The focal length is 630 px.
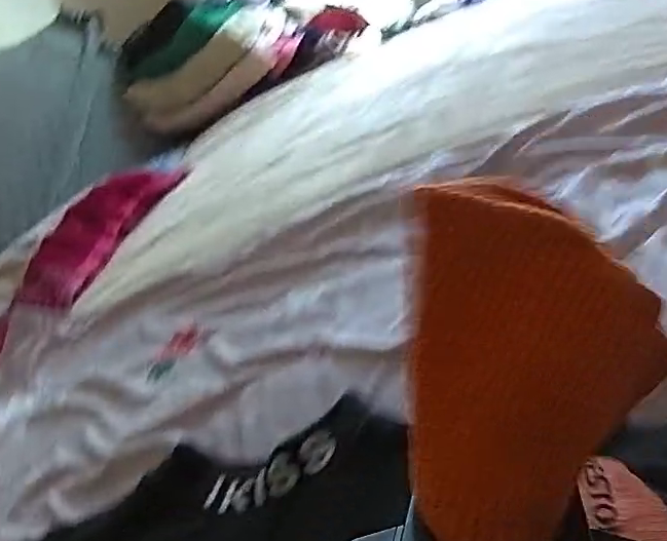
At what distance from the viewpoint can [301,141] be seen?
41.31 inches

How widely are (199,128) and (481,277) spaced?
196.8cm

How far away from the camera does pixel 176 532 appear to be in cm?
34.4

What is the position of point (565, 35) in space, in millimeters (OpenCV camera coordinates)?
(323, -355, 841)

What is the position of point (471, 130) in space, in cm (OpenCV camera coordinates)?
(14.1, -15.0, 64.9)

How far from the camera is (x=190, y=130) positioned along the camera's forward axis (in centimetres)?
195.6

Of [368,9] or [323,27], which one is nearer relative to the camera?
[323,27]

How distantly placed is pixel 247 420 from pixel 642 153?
1.096 ft

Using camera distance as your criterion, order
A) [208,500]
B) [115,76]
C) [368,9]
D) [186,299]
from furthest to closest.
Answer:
[368,9] → [115,76] → [186,299] → [208,500]

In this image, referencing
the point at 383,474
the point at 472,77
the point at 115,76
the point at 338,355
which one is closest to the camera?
the point at 383,474

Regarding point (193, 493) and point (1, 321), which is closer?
point (193, 493)

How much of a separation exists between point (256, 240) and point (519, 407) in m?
0.589

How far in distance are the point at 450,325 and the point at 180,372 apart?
48.2 centimetres

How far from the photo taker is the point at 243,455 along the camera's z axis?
383mm

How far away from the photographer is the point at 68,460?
0.501 metres

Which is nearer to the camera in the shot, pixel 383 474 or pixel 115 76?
pixel 383 474

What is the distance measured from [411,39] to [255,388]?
1.196 meters

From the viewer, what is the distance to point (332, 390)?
0.385 m

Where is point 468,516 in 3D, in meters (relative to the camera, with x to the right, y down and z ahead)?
(0.017, 0.033, 0.078)

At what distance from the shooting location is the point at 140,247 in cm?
101.8

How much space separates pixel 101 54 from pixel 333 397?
1835 millimetres

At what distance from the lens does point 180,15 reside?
1.829 metres

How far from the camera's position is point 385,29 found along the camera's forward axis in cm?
224.9
